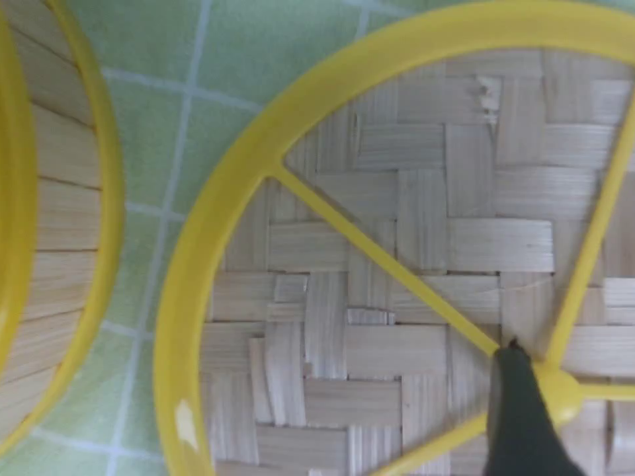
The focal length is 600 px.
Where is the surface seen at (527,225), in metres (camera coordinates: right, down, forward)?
(0.069, -0.004, 0.193)

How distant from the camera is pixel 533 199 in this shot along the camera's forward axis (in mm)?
194

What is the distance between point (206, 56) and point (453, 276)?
0.374ft

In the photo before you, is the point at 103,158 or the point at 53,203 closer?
the point at 53,203

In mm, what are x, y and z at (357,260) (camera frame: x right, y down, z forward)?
(13, 8, 197)

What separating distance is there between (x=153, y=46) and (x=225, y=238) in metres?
0.073

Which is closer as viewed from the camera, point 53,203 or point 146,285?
point 53,203

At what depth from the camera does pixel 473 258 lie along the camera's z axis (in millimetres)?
194

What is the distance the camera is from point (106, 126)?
0.693ft

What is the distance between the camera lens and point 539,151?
19.5cm

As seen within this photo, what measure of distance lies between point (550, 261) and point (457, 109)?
0.194 ft

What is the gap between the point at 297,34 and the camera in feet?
0.695

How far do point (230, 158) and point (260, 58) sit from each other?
0.039 metres

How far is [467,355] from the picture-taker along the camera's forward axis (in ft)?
0.622

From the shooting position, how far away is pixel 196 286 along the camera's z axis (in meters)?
0.200

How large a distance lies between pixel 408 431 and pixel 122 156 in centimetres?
13.5

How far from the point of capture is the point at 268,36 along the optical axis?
21.3 centimetres

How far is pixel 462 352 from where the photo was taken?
19.0cm

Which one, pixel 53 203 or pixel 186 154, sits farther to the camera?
pixel 186 154

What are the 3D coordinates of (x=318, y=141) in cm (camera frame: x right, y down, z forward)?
(0.0, -3.2, 20.2)

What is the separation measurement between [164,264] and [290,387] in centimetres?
6.4
